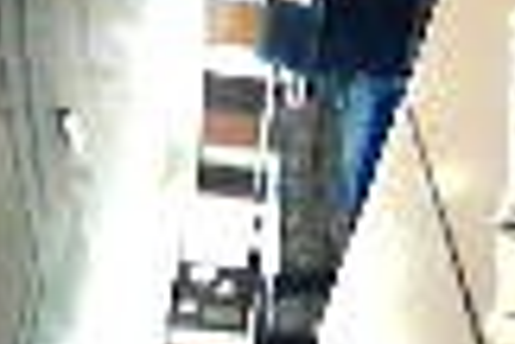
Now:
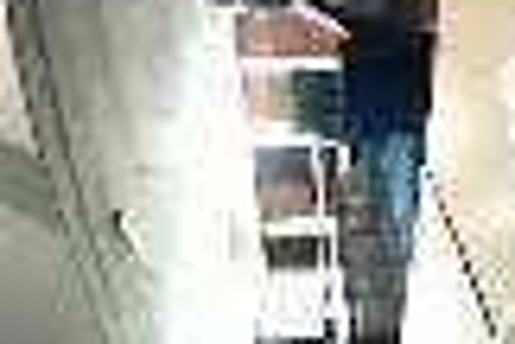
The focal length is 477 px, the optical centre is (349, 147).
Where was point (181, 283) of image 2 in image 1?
[113, 190]
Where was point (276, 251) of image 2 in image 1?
[210, 175]
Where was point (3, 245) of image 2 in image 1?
out of view
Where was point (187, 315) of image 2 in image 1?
[114, 223]
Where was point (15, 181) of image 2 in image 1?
out of view
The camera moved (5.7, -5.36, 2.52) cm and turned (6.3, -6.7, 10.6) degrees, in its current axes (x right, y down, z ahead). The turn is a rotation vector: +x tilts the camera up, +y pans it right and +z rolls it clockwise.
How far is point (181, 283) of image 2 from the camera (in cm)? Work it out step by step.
Same point in image 1: (113, 190)
Lens distortion: too large to triangulate
Depth by eye ≈ 515.3 cm
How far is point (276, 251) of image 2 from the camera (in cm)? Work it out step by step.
Same point in image 1: (210, 175)
Lens distortion: small
Corrected for the turn = (210, 175) rotated by (-6.3, 6.7, -10.6) degrees = (279, 246)
Disparity in y = 246 - 251 = -5 px, too small to triangulate
Depth by eye ≈ 576.2 cm
